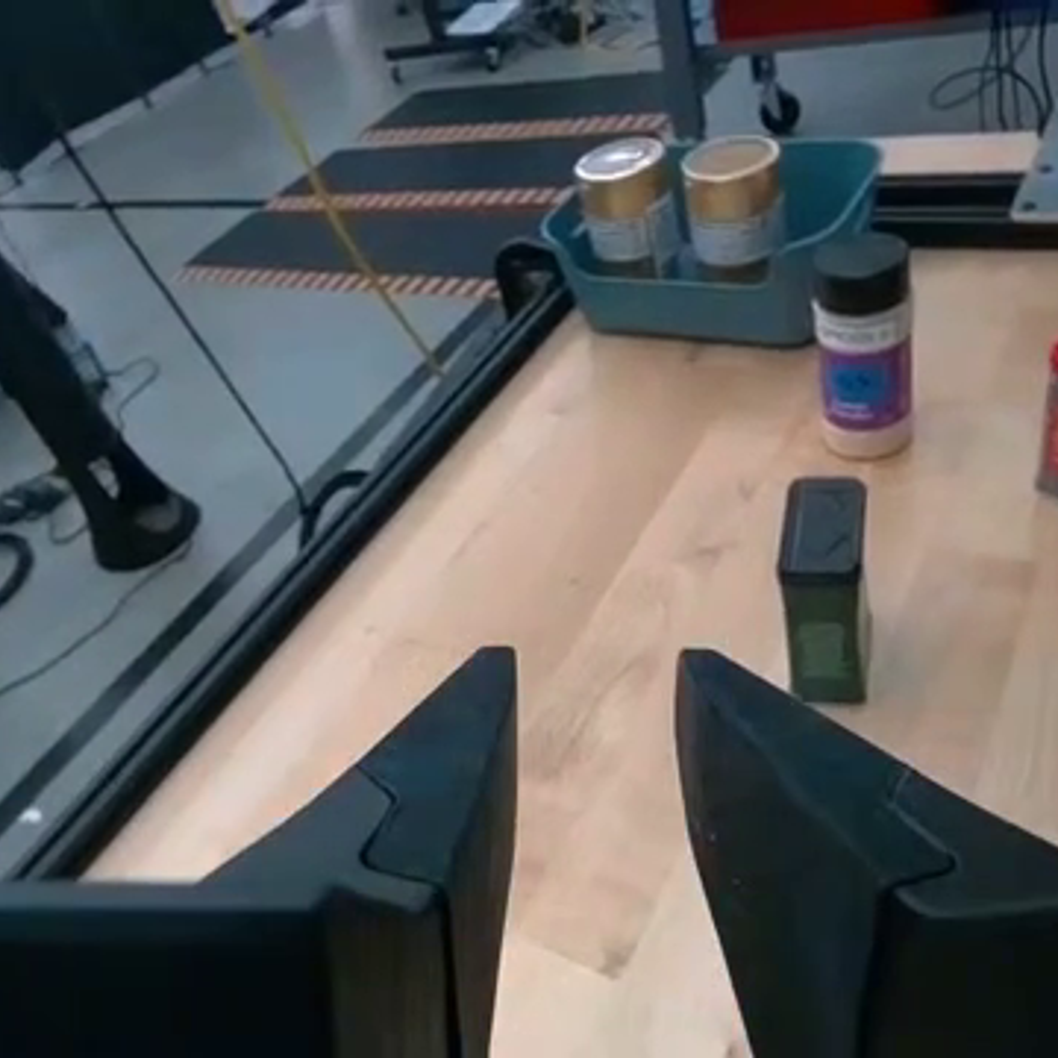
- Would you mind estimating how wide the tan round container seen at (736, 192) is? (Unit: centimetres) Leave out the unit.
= 5
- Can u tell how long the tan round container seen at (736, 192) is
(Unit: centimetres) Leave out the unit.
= 9
